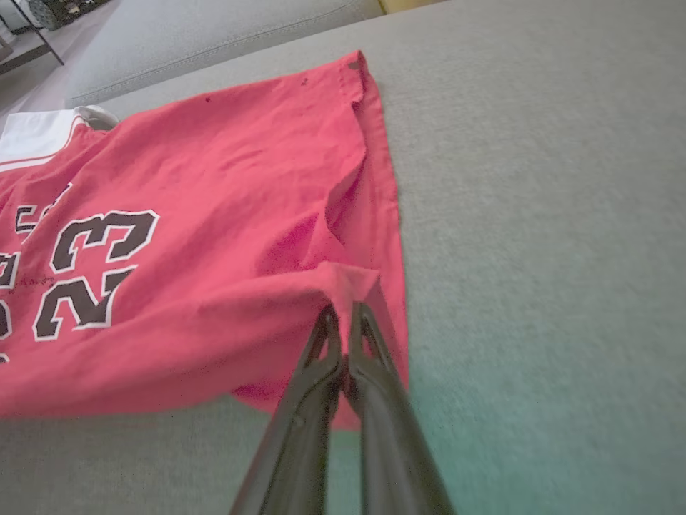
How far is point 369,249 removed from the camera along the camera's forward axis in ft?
0.614

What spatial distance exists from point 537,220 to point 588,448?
0.106 m

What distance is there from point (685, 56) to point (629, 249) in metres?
0.181

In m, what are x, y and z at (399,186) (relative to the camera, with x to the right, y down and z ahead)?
(0.033, -0.041, 0.211)

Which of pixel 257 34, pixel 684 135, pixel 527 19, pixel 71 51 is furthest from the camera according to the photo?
pixel 71 51

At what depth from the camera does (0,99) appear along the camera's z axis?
182.7cm

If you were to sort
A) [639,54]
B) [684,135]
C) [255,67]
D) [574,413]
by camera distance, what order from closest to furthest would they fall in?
[574,413]
[684,135]
[639,54]
[255,67]

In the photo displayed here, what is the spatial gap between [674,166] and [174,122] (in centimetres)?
31.1

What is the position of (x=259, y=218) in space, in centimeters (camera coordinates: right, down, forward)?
(-4.8, -2.2, 20.4)

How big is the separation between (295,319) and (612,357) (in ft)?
0.433

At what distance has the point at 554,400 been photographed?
13.8cm

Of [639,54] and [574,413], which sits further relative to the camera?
[639,54]

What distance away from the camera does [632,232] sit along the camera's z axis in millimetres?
167

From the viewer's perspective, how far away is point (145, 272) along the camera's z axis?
0.632 feet

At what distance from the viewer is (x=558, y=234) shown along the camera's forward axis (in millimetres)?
174

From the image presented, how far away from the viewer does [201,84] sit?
0.360 meters

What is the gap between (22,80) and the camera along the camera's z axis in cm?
192.3

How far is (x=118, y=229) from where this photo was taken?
227 millimetres

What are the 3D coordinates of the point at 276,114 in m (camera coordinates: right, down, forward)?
(-0.048, -0.102, 0.262)

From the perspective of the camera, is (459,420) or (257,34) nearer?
(459,420)

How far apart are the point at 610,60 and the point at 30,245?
414 millimetres

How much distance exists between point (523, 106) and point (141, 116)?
265 millimetres
